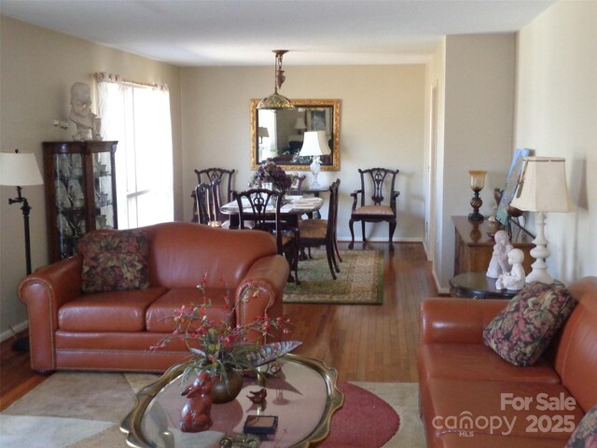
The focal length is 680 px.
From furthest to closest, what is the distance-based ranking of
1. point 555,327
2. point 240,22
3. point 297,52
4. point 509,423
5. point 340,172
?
point 340,172 > point 297,52 > point 240,22 > point 555,327 > point 509,423

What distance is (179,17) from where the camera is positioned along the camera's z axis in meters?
5.00

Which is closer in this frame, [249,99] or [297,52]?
[297,52]

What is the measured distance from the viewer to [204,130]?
918 centimetres

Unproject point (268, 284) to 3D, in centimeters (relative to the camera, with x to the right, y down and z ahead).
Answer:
(-18, 36, 403)

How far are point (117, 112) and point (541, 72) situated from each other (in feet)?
13.5

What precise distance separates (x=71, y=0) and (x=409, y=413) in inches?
128

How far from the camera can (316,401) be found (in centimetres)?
273

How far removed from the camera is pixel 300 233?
6.80m

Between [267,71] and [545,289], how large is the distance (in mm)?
6533

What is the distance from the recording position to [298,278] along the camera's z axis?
683 cm

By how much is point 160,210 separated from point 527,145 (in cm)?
457

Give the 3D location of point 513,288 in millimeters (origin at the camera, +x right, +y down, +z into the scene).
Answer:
(1225, 369, 3865)

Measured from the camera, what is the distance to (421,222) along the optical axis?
9039mm

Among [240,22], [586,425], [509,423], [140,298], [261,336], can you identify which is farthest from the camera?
[240,22]

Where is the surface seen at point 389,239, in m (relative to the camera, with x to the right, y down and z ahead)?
(1.15, 0.20, 8.61)

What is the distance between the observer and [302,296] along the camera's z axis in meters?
6.13

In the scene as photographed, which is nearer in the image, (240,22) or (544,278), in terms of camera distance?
(544,278)

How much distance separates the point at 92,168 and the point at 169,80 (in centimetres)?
340

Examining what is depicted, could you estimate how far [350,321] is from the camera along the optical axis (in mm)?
5340

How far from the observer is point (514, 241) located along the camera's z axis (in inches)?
195

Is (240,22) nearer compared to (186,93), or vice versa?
(240,22)

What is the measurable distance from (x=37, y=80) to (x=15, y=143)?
0.63 meters
